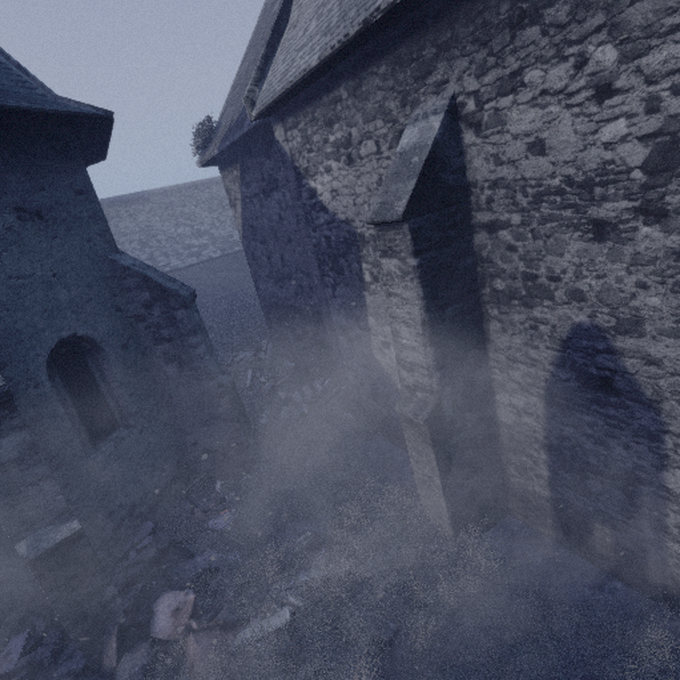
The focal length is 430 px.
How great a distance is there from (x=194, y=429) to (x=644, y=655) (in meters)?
7.44

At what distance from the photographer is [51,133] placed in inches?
266

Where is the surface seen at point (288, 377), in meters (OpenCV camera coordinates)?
(-1.66, 1.19, 13.69)

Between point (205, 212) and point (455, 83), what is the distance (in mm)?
33879

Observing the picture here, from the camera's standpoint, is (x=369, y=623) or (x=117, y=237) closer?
(x=369, y=623)

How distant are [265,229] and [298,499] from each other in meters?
7.87

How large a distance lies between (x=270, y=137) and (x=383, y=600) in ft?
31.3

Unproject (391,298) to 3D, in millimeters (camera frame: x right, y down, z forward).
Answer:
(654, -521, 5347)

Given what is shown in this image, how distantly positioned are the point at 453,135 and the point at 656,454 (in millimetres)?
3949

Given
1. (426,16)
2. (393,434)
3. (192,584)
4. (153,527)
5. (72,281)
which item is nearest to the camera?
(426,16)

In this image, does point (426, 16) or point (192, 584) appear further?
point (192, 584)

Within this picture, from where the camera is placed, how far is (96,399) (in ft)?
23.5

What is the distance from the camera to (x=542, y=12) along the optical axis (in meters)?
3.63

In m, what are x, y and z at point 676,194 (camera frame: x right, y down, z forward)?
(2.65, -1.14, 3.31)

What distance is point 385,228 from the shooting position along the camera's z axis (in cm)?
501

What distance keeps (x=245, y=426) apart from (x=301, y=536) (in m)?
2.77

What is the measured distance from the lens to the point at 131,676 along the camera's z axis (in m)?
5.09

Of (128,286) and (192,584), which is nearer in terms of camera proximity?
(192,584)

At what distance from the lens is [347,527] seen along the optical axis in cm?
684

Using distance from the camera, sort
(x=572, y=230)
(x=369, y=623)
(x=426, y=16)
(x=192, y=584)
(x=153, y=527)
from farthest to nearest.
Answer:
(x=153, y=527), (x=192, y=584), (x=369, y=623), (x=426, y=16), (x=572, y=230)

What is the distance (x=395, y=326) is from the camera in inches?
215

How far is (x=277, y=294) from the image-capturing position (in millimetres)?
13419

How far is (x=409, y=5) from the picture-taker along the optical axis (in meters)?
4.56
